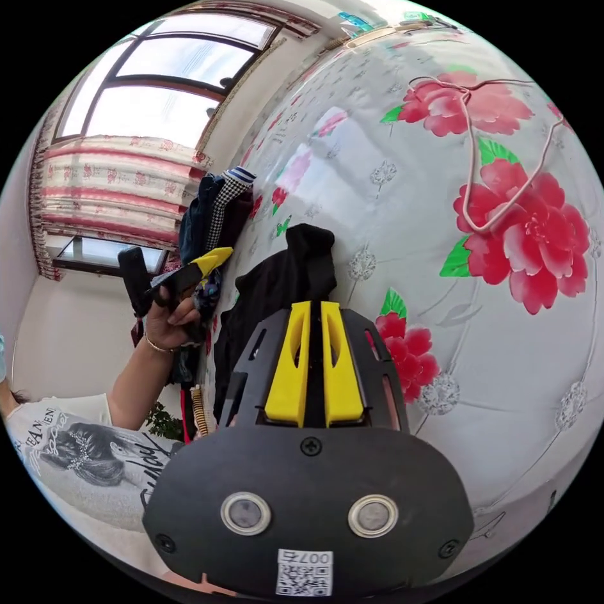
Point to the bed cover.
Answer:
(509,378)

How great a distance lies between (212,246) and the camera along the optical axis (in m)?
0.584

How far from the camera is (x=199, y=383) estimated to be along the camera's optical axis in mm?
965

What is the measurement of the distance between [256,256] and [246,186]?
277mm

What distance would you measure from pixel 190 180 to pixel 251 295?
164.6cm

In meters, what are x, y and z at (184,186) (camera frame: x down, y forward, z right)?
(-1.079, 1.269, -1.090)

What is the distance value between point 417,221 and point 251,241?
43.3cm

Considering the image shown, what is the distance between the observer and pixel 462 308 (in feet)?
0.330

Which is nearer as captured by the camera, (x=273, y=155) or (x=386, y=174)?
(x=386, y=174)

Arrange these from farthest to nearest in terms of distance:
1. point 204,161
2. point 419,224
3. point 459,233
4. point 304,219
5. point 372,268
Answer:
point 204,161 > point 304,219 > point 372,268 > point 419,224 > point 459,233

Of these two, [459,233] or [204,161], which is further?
[204,161]

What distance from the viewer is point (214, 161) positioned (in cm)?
122.3

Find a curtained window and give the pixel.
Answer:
(143,103)

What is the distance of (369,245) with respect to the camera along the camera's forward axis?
17.8cm

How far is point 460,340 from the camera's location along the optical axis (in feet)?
0.321

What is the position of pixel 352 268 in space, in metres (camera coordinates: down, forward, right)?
(-0.038, 0.193, 0.055)

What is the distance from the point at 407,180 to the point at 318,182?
16.9 cm

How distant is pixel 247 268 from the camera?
460 mm

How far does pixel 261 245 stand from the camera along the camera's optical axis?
1.364ft
